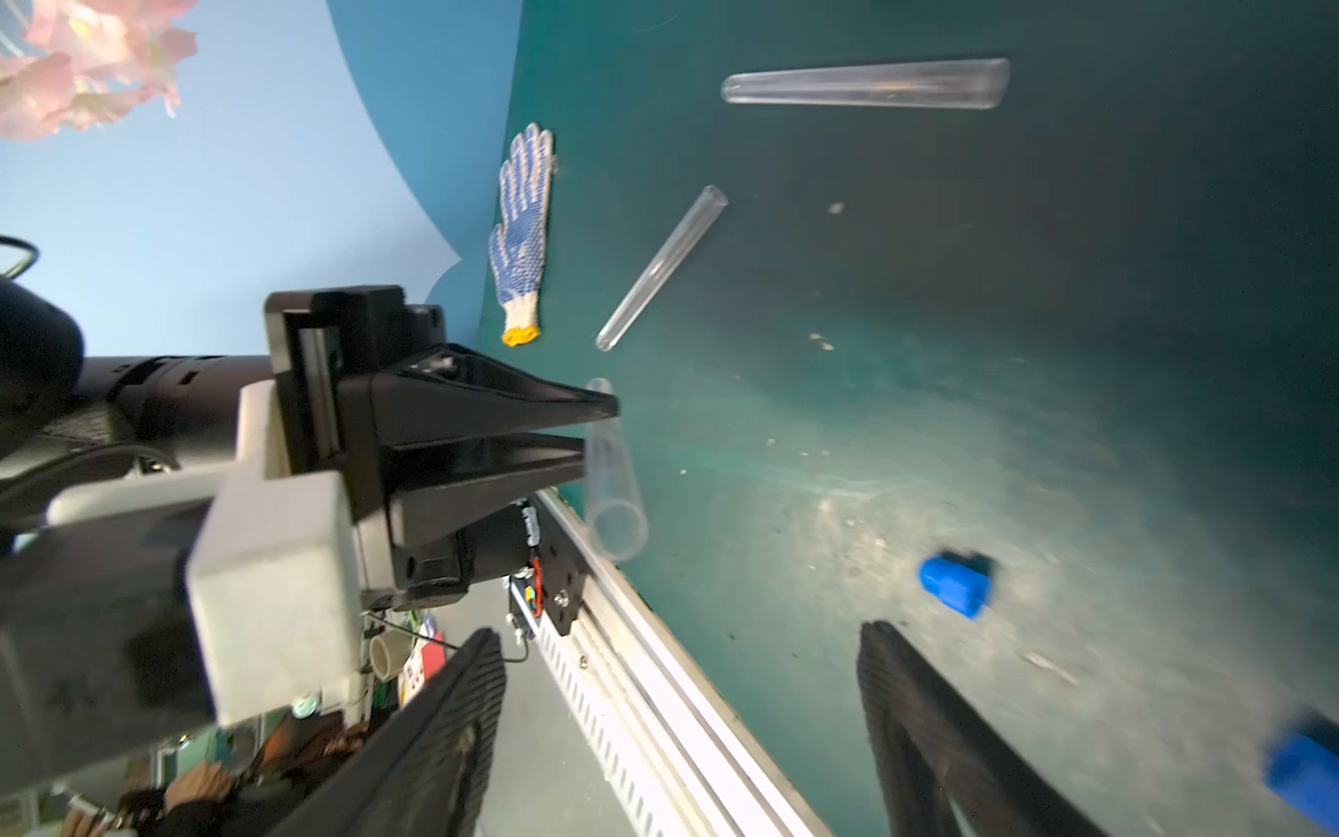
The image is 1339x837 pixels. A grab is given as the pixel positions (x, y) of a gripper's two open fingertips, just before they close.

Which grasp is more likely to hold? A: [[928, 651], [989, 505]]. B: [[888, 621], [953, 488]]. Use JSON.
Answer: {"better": "A", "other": "slips"}

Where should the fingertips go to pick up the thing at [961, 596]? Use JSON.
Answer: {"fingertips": [[946, 631], [958, 531]]}

